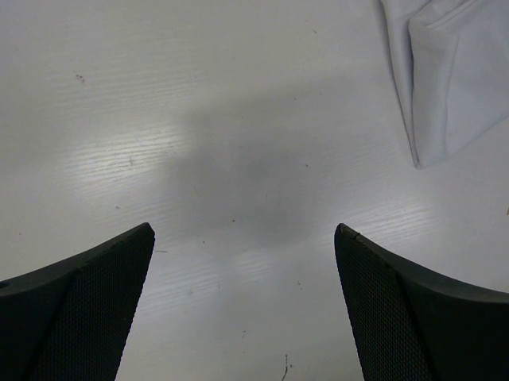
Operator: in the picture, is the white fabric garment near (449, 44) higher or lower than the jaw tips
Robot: The white fabric garment near (449, 44) is higher in the picture.
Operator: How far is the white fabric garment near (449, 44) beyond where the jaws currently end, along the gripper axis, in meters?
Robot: 0.187 meters along the approach axis.
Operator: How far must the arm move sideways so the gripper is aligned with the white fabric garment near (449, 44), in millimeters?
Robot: 172 millimeters right to line up with the white fabric garment near (449, 44).
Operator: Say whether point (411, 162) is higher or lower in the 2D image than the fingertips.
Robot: In the 2D image, point (411, 162) appears higher than the fingertips.
